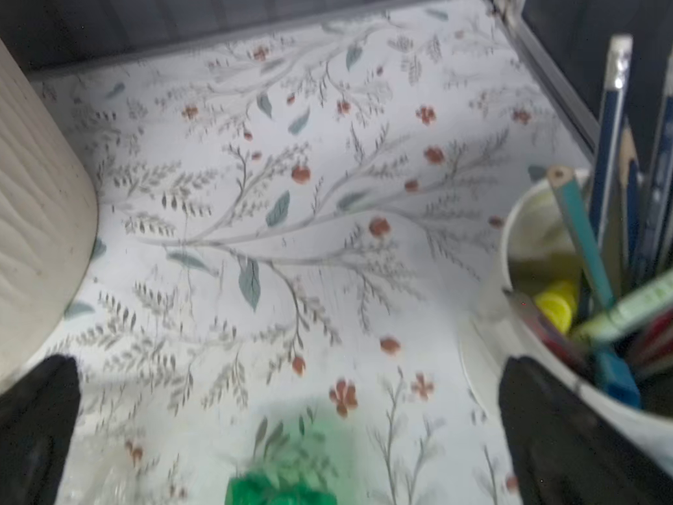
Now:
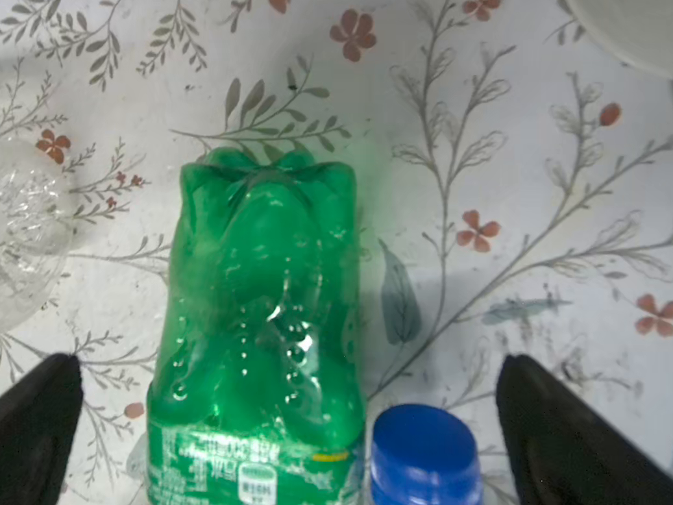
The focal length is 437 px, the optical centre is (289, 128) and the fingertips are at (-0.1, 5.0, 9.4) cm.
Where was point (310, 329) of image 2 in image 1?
out of view
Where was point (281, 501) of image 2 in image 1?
out of view
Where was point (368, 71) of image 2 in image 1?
[352, 425]
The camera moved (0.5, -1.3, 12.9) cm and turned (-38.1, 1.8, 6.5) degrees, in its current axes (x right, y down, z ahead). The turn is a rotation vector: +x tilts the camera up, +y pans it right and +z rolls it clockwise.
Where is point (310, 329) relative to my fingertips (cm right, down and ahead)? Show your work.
In image 1: out of view, so can't triangulate
Depth by eye ≈ 11.5 cm
Right of the camera ≈ 0.6 cm
Down from the camera ≈ 5.0 cm
From the fingertips = (right, down, depth) - fingertips = (0.6, 5.0, 11.5) - (-0.1, 5.0, 9.4) = (0.7, 0.0, 2.1) cm
Is that point where the fingertips would close? no
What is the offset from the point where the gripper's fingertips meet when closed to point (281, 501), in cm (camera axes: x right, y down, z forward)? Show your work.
In image 1: out of view, so can't triangulate
Depth by eye ≈ 11.6 cm
Right of the camera ≈ -0.2 cm
Down from the camera ≈ 9.3 cm
From the fingertips = (right, down, depth) - fingertips = (-0.2, 9.3, 11.6) - (-0.1, 5.0, 9.4) = (-0.1, 4.3, 2.2) cm
Is that point where the fingertips would close? no
